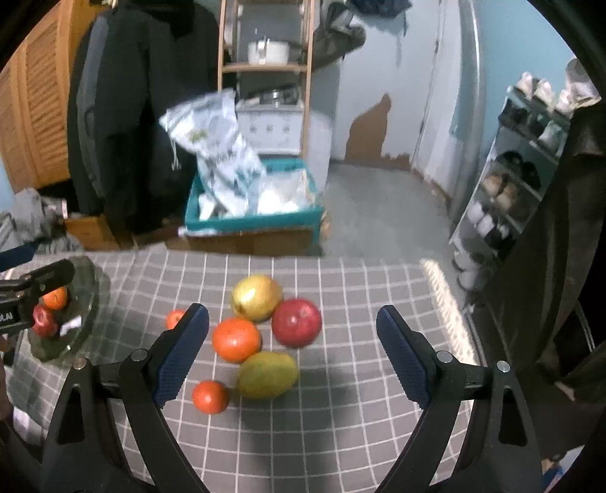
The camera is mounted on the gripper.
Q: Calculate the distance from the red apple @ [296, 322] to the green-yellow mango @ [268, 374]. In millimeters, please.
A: 79 mm
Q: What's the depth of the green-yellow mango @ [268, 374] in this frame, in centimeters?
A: 23.9 cm
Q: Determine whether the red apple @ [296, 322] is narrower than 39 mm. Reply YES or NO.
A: NO
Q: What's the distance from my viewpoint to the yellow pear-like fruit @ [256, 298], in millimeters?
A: 308 mm
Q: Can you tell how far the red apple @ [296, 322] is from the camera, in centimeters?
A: 29.2 cm
